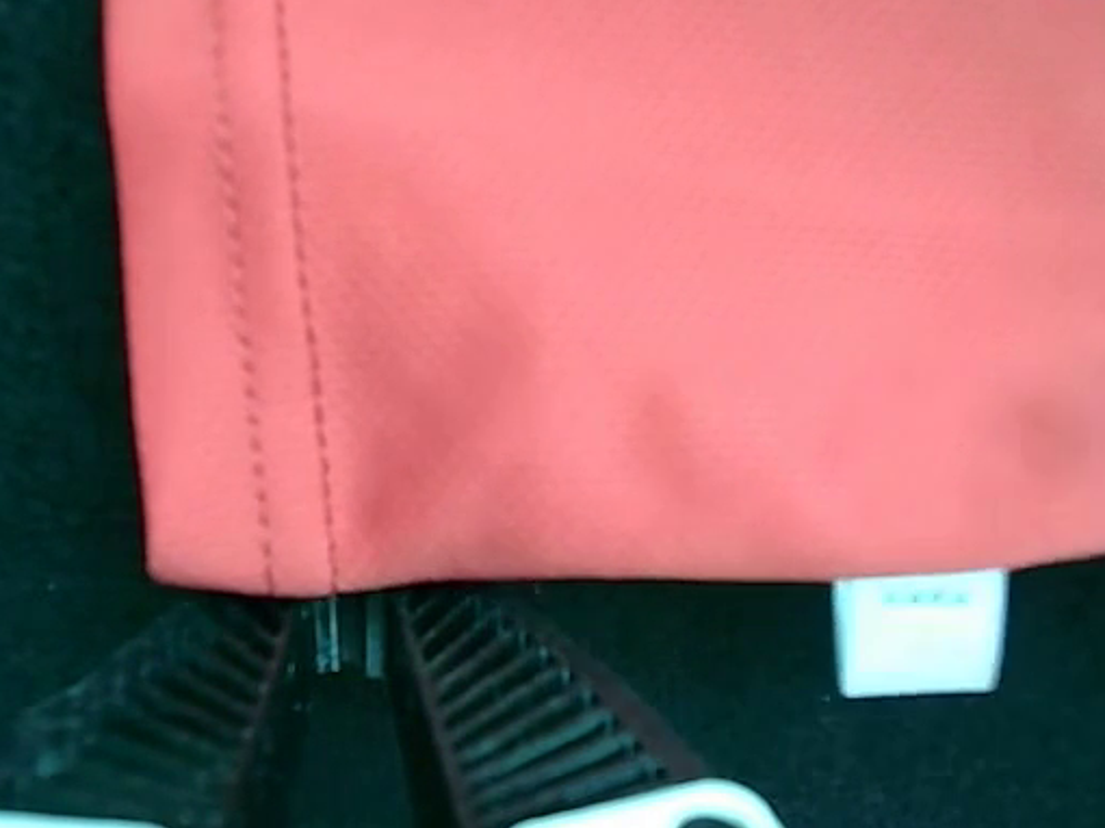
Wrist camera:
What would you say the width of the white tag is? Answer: ~2.1cm
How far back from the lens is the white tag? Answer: ~12.3cm
